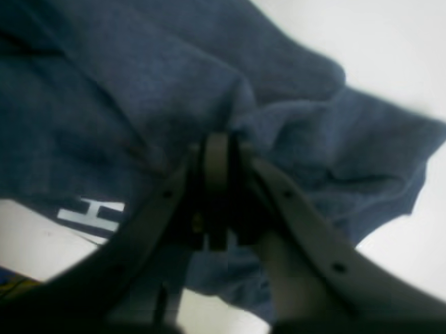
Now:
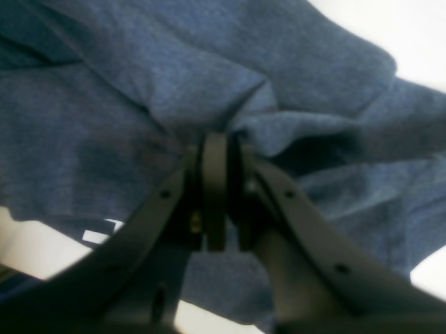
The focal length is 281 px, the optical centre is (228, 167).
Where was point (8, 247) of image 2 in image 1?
out of view
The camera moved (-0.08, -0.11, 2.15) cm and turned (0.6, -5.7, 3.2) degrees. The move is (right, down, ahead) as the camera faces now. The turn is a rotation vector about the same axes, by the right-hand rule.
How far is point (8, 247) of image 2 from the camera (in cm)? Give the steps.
Match in image 1: out of view, so can't triangulate
Depth ≈ 19.8 cm
